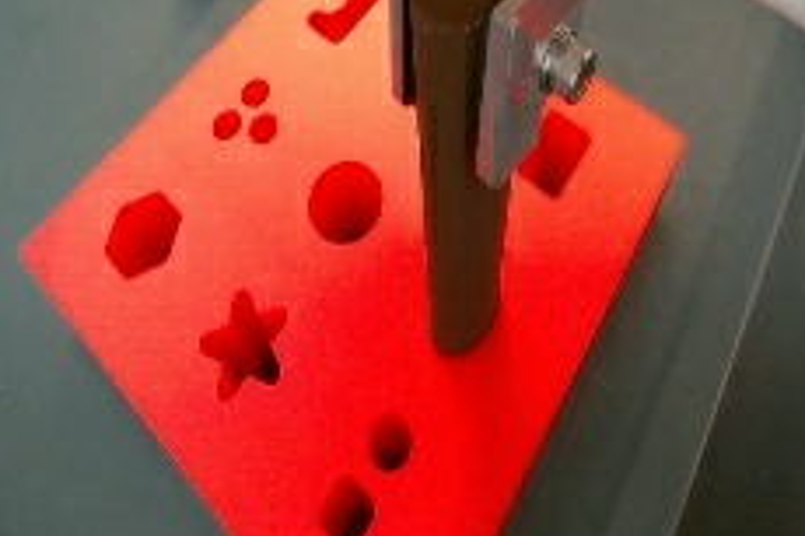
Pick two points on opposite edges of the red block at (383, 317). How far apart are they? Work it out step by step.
Real size ~ 23.1 cm
Endpoints: (113, 150), (551, 421)
Size in pixels = sqrt((551 - 113)**2 + (421 - 150)**2) = 515 px
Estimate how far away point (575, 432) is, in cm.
25.8
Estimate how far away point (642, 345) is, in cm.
27.4
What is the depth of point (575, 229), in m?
0.246
